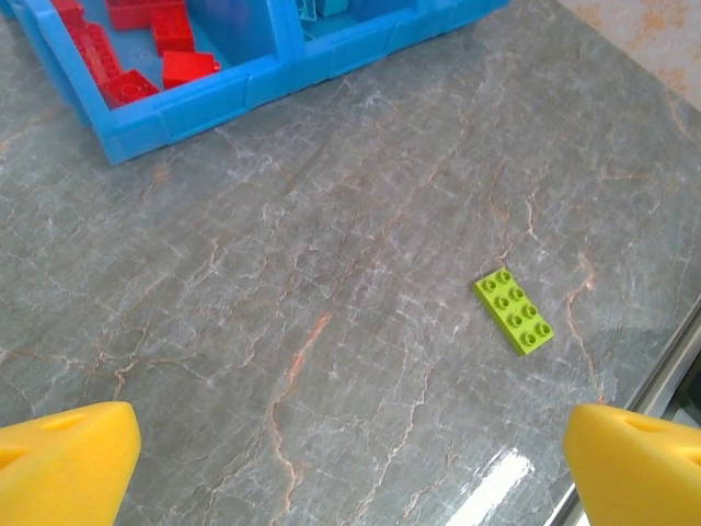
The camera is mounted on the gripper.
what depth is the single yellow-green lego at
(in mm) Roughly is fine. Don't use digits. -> Three hundred twenty-five millimetres.
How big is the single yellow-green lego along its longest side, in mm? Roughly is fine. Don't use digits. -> Sixty-four millimetres.
